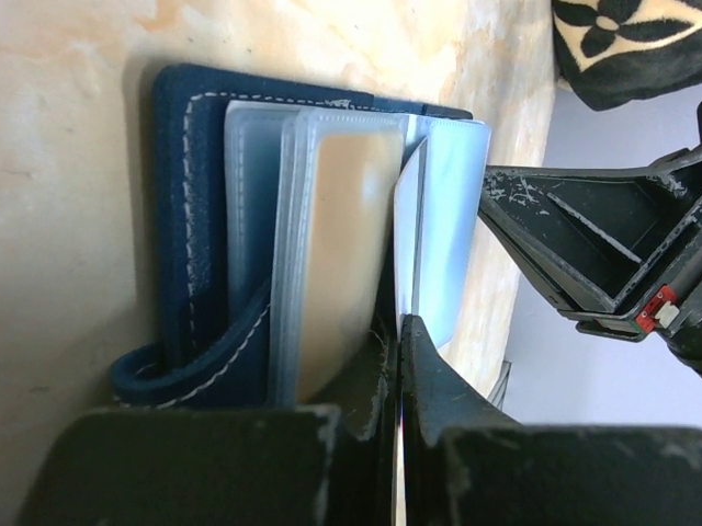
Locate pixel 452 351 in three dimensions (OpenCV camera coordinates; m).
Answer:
(0.060, 0.052, 0.275)

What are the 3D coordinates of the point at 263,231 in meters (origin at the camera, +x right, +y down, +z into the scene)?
(-0.014, -0.005, 0.081)

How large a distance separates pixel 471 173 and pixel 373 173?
8.2cm

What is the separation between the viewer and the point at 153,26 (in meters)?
0.06

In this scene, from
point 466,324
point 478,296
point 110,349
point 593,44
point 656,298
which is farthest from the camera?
point 593,44

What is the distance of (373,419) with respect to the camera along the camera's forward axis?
71mm

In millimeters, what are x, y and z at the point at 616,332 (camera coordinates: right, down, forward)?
(114, 30, 192)

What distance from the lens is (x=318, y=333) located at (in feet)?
0.30

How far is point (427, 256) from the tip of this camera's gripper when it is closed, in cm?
2.5

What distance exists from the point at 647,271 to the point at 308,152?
159mm

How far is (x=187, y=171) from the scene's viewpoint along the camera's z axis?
0.228 feet

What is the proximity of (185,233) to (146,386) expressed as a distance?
0.072 ft

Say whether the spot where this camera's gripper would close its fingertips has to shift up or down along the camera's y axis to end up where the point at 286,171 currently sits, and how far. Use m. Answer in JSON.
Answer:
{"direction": "up", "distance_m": 0.034}

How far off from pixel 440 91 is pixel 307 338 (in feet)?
0.38

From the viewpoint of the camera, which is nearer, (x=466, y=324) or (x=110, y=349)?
(x=110, y=349)

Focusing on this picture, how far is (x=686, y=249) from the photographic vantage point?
0.555ft

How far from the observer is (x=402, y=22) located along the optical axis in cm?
13.0

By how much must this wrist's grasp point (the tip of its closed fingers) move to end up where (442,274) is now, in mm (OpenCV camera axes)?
(18, -15, 24)

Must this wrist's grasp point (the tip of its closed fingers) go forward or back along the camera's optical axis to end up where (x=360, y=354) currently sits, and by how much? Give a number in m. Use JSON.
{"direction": "back", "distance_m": 0.042}

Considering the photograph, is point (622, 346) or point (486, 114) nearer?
point (486, 114)

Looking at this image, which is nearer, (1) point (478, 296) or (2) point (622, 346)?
(1) point (478, 296)

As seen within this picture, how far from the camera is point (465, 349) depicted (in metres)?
0.31

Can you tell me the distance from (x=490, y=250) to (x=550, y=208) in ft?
0.47

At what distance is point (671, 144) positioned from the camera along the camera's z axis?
507mm

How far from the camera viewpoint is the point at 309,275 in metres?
0.09

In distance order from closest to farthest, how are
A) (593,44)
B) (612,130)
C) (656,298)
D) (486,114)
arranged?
(656,298) < (486,114) < (593,44) < (612,130)
